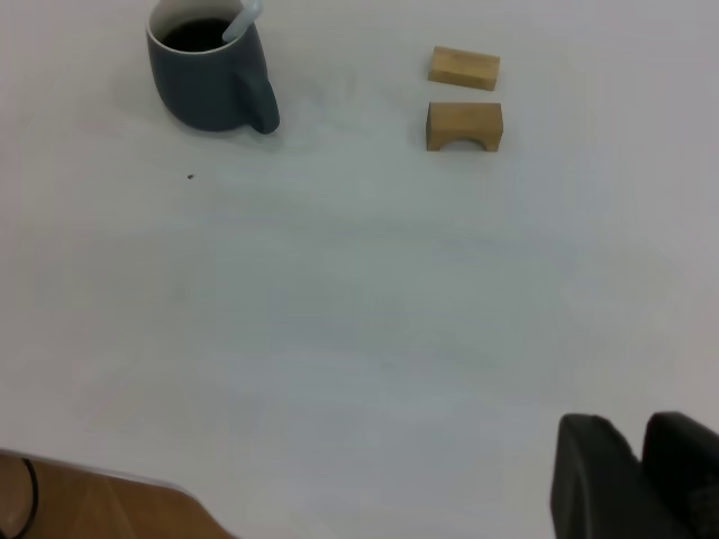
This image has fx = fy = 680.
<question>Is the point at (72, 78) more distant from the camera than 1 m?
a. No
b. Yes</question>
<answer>a. No</answer>
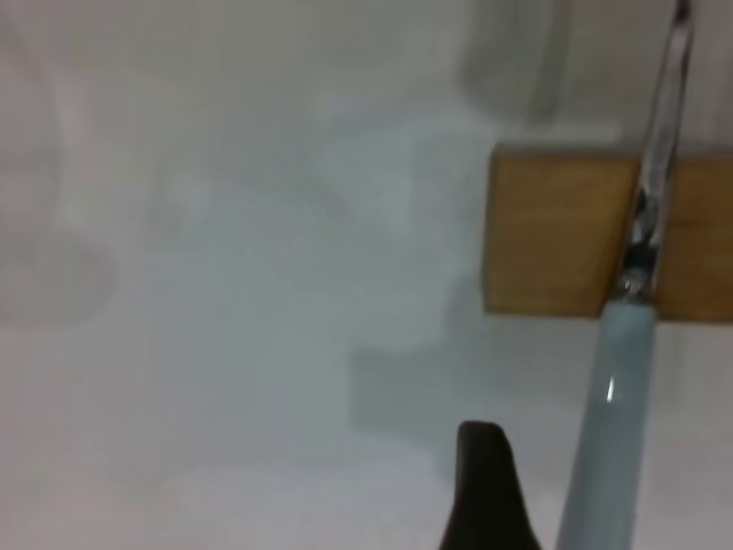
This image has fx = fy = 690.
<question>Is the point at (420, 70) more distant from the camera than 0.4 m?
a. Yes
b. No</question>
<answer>b. No</answer>
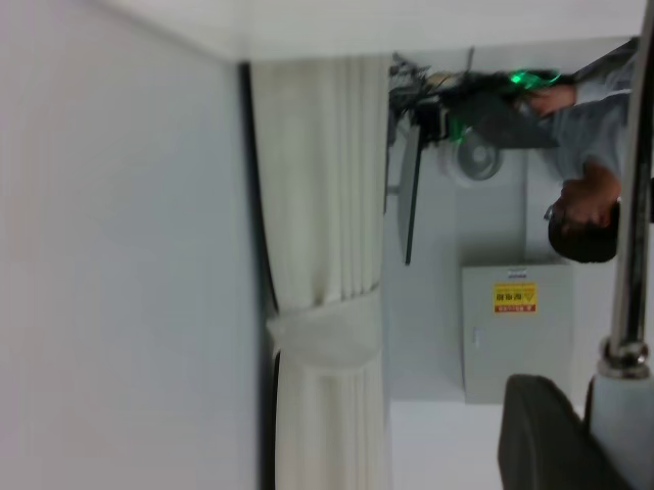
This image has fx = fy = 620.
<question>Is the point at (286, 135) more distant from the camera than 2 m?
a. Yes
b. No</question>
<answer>b. No</answer>
